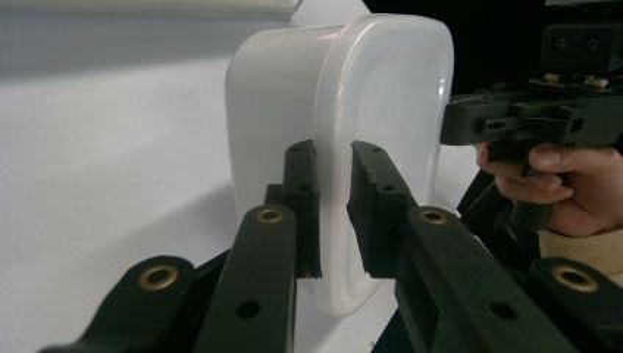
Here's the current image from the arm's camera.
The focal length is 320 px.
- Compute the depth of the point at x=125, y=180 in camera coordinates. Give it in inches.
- That's 7.1 inches.
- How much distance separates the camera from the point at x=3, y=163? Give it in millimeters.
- Somewhere near 150 millimeters.
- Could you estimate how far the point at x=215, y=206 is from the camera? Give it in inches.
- About 8.1 inches from the camera.
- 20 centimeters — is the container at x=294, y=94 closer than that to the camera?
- Yes.
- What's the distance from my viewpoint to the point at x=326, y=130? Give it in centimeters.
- Its depth is about 11.3 centimeters.
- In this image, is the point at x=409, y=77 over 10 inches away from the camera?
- No.
